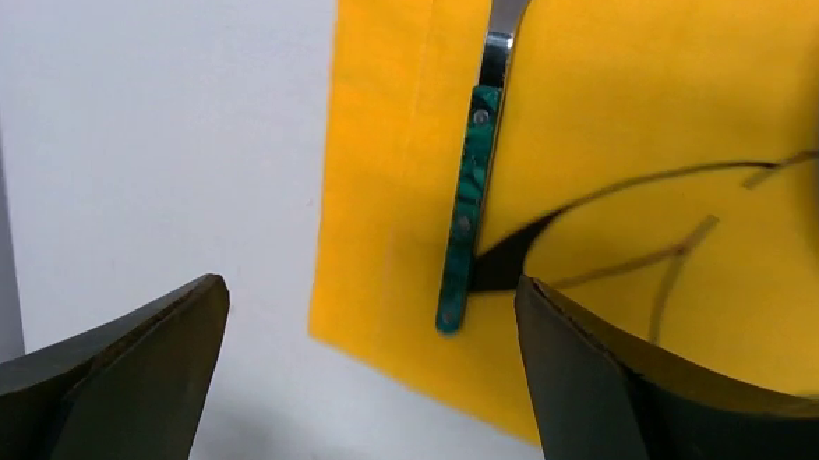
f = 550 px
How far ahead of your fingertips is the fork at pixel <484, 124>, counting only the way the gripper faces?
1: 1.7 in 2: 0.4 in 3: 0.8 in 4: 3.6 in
4: 3.6 in
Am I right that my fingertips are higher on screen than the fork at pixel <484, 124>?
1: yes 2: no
2: no
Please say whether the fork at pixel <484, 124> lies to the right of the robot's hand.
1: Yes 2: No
1: Yes
